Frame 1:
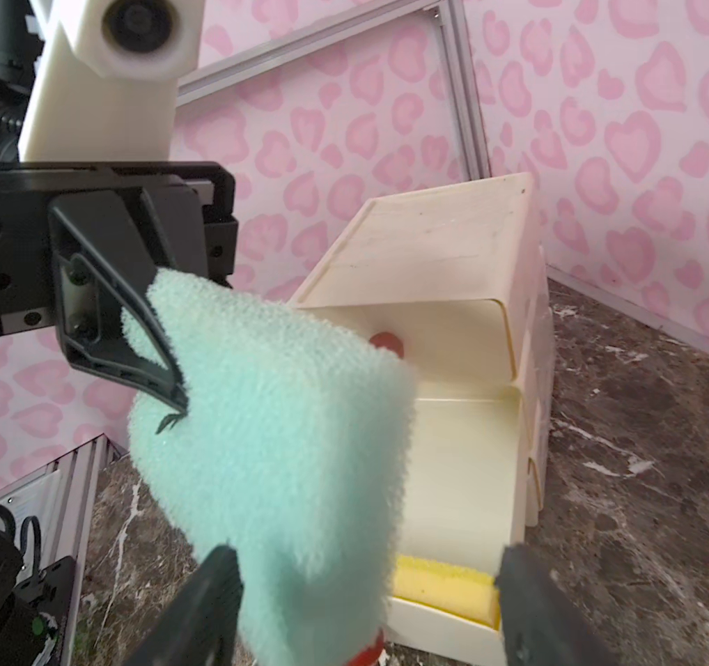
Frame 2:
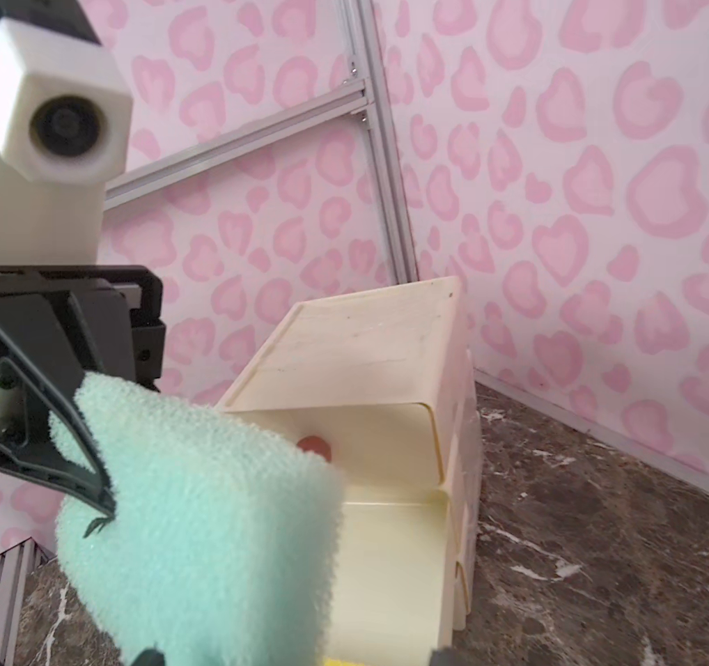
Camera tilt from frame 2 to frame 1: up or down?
Down.

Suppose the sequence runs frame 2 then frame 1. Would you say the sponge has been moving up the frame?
Yes.

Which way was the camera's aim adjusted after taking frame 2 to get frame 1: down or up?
Down.

